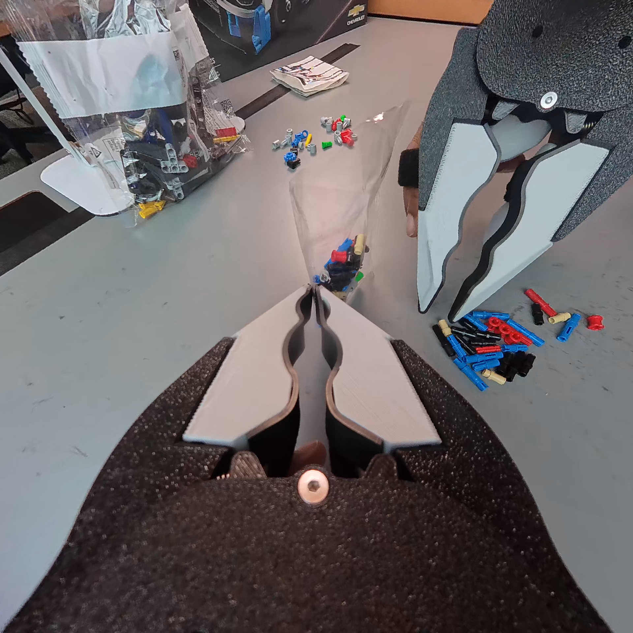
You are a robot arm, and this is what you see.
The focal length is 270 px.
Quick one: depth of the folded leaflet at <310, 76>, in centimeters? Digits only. 39.8
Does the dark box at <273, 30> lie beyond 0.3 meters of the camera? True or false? True
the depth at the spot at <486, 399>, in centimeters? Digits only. 16.2
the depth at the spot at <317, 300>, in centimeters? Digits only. 12.8
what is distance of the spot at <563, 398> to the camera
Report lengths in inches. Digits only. 6.3
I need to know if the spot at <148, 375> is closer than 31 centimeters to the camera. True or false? True
